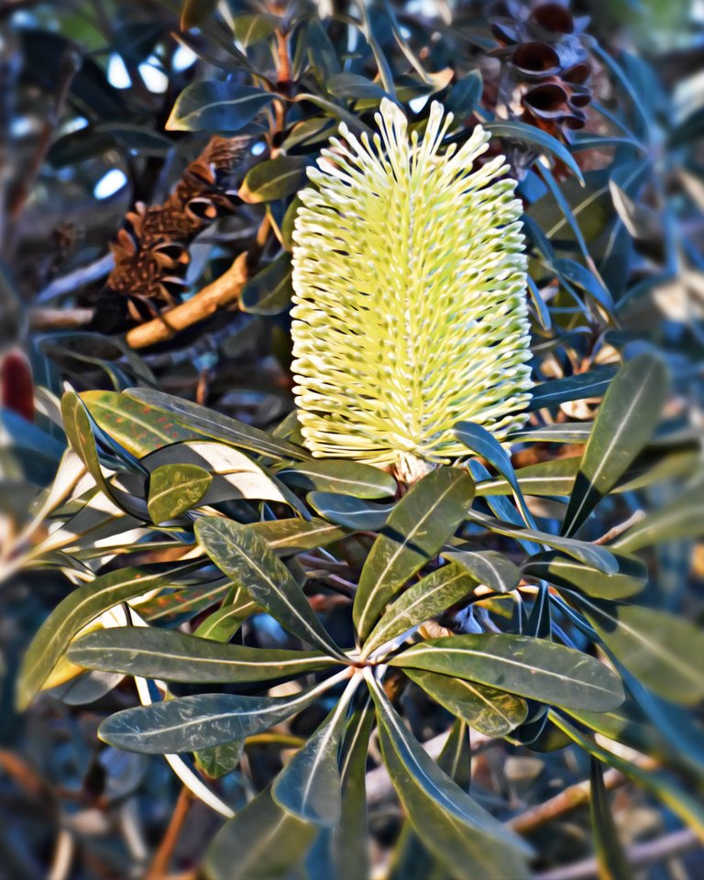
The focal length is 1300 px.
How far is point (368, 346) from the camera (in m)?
0.390
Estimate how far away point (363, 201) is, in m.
0.395
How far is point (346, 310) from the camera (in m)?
0.391
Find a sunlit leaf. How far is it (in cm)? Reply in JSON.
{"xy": [519, 668], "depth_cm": 35.1}
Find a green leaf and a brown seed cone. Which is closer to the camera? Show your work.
Green leaf: at (188, 657), depth ≈ 37.1 cm
Brown seed cone: at (174, 230), depth ≈ 53.0 cm
Depths: 37.1 < 53.0
Answer: green leaf
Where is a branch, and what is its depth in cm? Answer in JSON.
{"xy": [192, 308], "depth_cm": 55.1}
